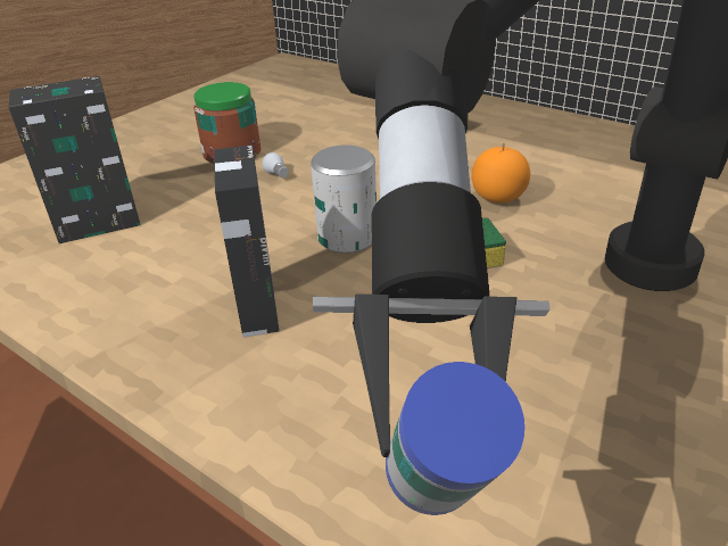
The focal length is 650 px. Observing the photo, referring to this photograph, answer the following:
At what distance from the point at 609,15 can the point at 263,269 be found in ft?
2.352

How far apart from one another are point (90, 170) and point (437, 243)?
23.32 inches

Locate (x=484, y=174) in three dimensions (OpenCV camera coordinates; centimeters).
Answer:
(15.3, -12.5, 82.9)

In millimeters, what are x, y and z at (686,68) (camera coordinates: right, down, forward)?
(289, -183, 584)

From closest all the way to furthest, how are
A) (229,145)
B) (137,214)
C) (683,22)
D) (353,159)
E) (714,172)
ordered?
(683,22)
(714,172)
(353,159)
(137,214)
(229,145)

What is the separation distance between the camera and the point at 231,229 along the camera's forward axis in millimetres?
589

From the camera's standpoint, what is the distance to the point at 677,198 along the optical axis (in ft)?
2.140

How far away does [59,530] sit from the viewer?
142.3 cm

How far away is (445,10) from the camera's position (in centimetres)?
40.2

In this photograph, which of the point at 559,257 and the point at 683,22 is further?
the point at 559,257

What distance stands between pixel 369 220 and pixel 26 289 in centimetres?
40.1

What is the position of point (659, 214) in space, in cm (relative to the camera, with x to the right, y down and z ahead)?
(30.3, -6.0, 66.9)

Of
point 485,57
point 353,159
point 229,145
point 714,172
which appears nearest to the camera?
point 485,57

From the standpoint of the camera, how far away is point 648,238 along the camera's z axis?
68.9 cm

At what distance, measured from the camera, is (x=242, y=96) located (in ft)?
3.086

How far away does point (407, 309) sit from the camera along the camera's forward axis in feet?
1.162

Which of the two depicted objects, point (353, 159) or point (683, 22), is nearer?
point (683, 22)

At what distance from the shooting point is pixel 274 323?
0.660m

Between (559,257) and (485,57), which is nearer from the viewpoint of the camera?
(485,57)

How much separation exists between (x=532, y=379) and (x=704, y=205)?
1.367 feet

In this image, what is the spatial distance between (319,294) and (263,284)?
0.100 meters

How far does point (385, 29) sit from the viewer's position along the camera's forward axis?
417 mm

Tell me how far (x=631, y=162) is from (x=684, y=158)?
343mm
